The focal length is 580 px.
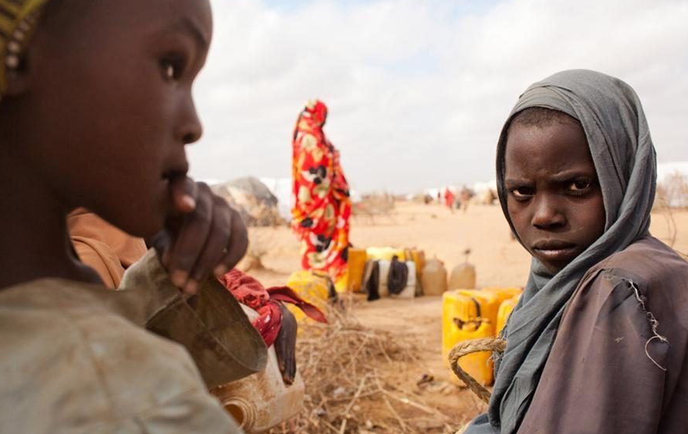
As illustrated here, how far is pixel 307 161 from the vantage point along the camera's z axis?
698 cm

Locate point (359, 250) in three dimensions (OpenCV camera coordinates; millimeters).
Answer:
(196, 426, 7256)

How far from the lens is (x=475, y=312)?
4.28m

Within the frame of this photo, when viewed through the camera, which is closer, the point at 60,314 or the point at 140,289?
the point at 60,314

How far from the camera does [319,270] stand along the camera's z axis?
673 centimetres

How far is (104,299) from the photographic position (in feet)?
2.23

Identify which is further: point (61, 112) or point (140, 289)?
point (140, 289)

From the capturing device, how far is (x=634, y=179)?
161 centimetres

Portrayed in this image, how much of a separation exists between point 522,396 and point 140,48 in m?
1.35

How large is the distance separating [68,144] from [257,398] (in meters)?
1.40

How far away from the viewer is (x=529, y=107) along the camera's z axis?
1.79 meters

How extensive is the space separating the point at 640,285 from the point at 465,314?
2994mm

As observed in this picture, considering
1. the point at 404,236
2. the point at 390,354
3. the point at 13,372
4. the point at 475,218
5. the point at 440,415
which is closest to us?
the point at 13,372

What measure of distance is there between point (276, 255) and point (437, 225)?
27.2ft

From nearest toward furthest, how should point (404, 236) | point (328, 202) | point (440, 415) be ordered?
point (440, 415) < point (328, 202) < point (404, 236)

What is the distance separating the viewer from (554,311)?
1630 mm

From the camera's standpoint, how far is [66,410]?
531 mm

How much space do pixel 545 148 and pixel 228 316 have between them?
113cm

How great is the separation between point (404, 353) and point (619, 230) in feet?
11.6

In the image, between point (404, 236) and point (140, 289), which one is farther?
point (404, 236)

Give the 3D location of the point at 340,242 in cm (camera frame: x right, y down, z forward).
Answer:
(-4, 31, 717)

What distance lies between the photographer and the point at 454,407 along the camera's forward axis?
385 centimetres

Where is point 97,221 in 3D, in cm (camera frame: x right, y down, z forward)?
(-78, 1, 185)
